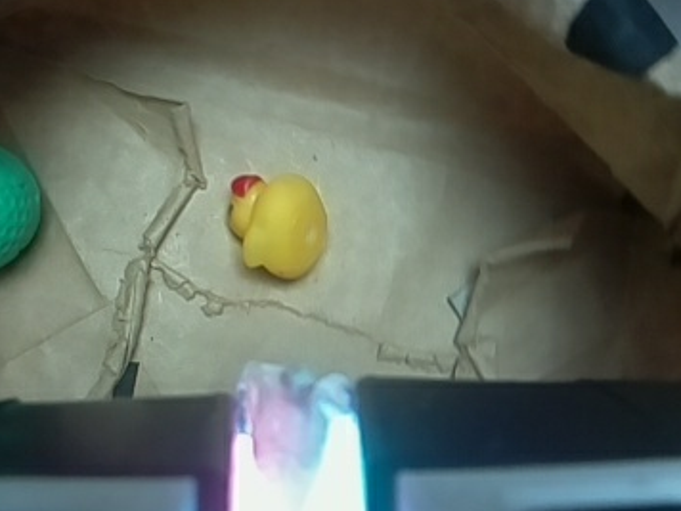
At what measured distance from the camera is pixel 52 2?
193 mm

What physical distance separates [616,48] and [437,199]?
4.19 inches

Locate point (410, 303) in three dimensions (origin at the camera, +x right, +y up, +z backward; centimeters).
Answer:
(2.3, -1.6, -21.5)

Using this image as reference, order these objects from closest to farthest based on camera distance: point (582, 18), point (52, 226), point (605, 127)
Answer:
point (582, 18) < point (605, 127) < point (52, 226)

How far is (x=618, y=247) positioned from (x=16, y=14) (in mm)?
219

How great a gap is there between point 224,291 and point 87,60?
91 mm

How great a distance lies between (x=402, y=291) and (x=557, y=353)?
0.06m

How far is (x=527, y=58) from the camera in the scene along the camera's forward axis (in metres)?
0.17

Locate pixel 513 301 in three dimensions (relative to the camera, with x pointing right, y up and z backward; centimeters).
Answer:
(5.8, -1.5, -21.8)

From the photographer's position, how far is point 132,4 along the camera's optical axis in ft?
0.64

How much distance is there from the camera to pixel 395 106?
216 mm

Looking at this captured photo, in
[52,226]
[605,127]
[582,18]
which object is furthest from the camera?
[52,226]

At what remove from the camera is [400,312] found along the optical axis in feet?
0.70

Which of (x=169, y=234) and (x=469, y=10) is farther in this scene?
(x=169, y=234)

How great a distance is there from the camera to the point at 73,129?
20.0 centimetres

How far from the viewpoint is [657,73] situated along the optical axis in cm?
11.1

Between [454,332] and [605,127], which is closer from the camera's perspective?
[605,127]

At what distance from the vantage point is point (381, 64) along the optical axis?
209 mm

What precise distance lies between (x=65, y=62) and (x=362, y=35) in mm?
100

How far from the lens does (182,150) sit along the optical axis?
0.675 feet

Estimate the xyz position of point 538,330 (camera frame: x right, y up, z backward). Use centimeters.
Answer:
(6.6, -2.5, -21.8)

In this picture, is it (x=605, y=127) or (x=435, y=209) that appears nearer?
(x=605, y=127)

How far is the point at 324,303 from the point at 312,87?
0.07m
